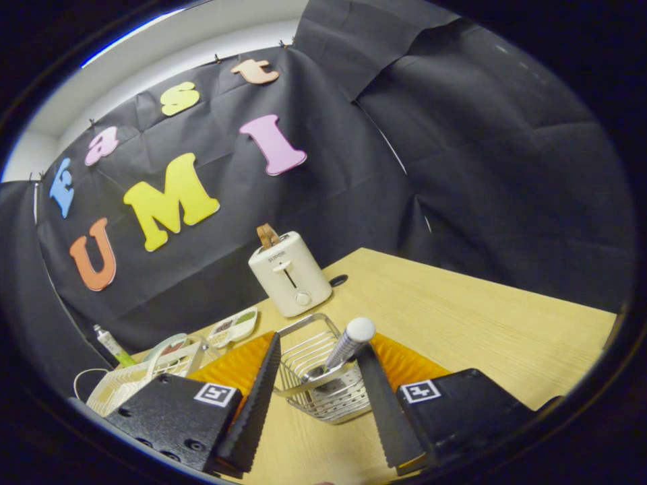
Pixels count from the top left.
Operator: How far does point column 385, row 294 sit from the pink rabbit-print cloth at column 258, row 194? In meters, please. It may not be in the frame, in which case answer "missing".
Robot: missing
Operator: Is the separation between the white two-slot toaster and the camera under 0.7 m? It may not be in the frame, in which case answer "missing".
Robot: Yes.
